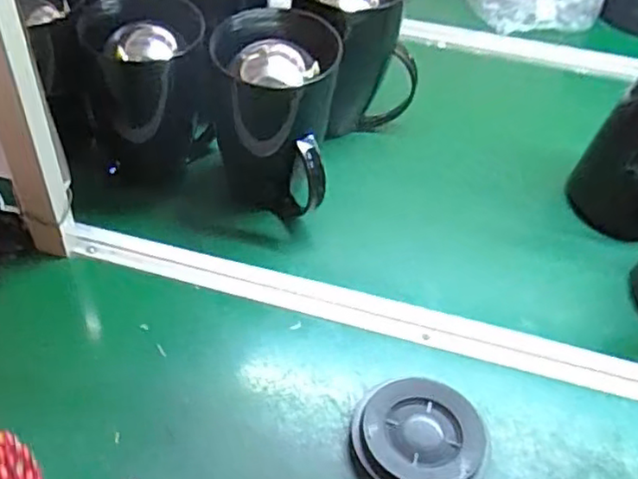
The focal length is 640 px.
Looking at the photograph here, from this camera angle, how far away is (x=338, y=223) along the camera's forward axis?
771 millimetres

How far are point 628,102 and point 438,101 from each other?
0.795 ft

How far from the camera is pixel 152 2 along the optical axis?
738 millimetres

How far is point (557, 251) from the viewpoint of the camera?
82.5 centimetres

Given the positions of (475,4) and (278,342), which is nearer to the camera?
(278,342)

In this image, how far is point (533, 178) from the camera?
0.90m

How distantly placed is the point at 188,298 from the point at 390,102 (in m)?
0.38

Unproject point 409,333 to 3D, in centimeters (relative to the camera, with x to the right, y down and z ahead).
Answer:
(9.0, 10.4, 69.4)

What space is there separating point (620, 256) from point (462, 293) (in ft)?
0.64

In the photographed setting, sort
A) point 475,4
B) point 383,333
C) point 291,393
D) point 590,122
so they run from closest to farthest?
point 291,393
point 383,333
point 590,122
point 475,4

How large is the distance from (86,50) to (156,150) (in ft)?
0.47

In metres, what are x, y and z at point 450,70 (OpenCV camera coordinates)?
(0.179, -0.233, 1.046)

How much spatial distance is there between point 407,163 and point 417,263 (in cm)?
15.9

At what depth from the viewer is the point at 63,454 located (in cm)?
54.3

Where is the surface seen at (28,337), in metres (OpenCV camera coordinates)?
(-0.303, 0.102, 0.623)

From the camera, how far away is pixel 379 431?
0.58 m

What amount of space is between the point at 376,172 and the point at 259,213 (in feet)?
0.55

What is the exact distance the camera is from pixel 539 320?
749mm

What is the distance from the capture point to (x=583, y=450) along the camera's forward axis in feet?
2.05

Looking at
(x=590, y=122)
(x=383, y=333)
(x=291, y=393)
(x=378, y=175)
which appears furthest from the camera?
(x=590, y=122)

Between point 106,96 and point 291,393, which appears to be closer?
point 291,393

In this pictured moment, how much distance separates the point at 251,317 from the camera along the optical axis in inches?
26.88

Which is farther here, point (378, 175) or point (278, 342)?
point (378, 175)
